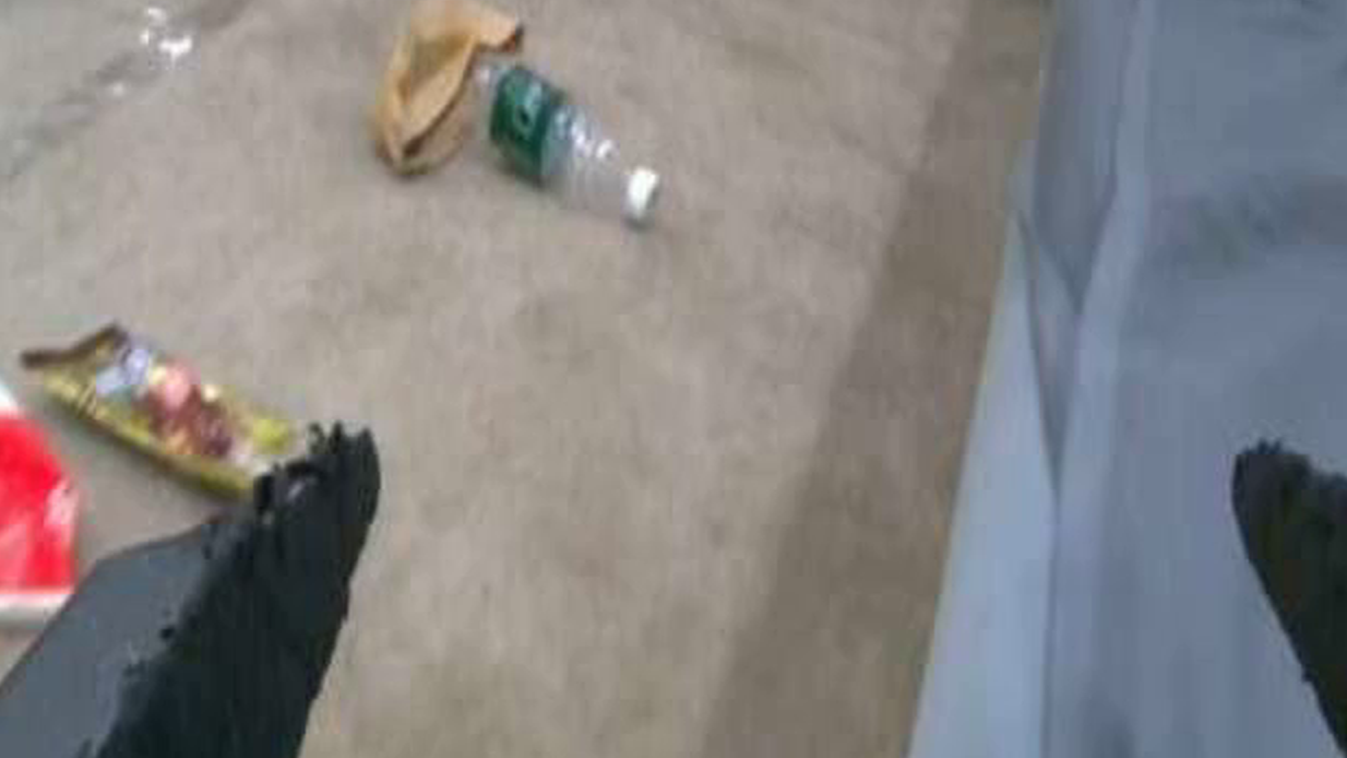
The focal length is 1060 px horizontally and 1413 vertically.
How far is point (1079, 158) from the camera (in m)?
0.382
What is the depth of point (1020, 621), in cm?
23.6
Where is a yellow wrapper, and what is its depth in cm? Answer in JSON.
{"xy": [138, 392], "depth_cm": 65.4}
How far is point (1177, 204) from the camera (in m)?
0.304
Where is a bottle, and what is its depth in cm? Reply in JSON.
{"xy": [546, 140], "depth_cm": 89.9}
